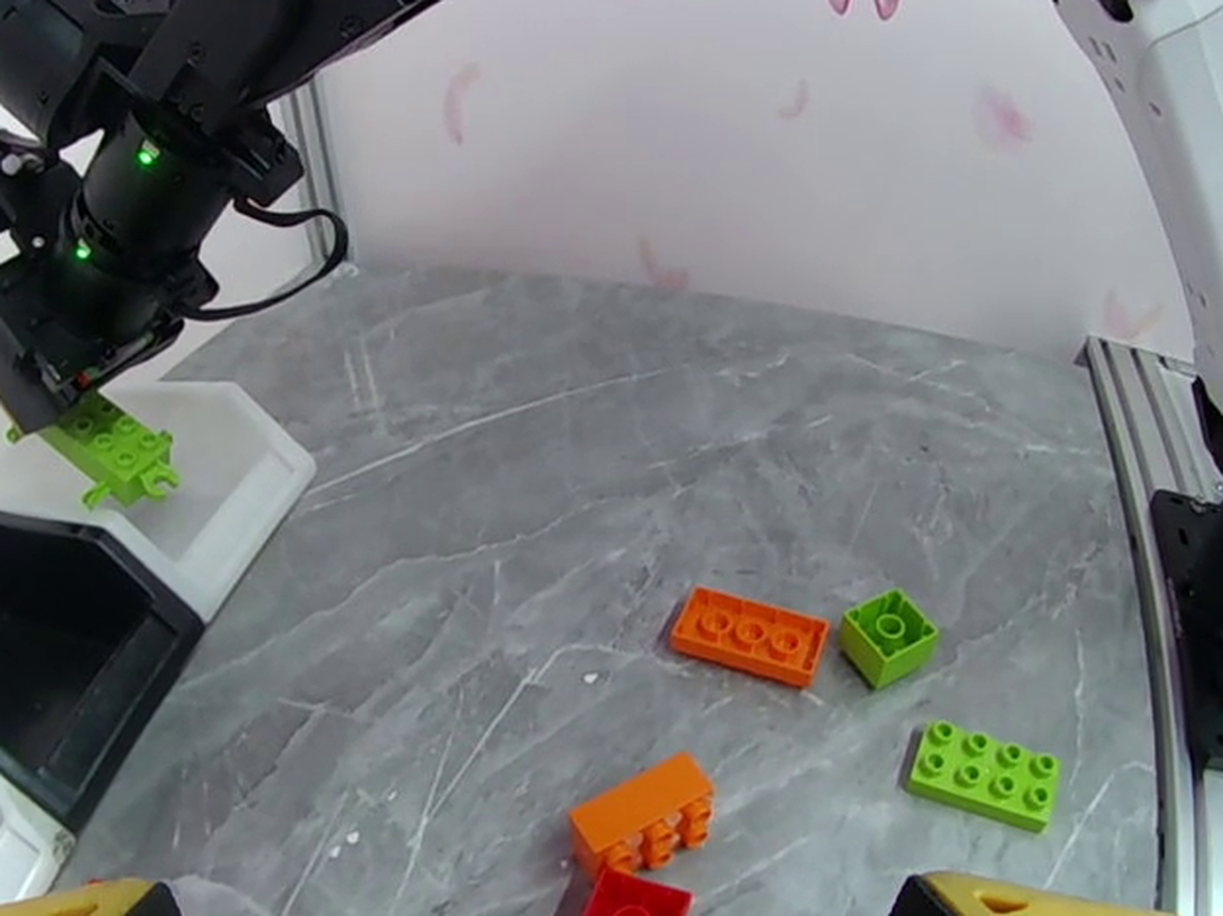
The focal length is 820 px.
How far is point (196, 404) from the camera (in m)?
0.402
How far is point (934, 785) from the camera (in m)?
0.276
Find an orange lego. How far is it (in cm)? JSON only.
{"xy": [728, 631], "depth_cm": 35.0}
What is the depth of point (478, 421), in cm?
50.6
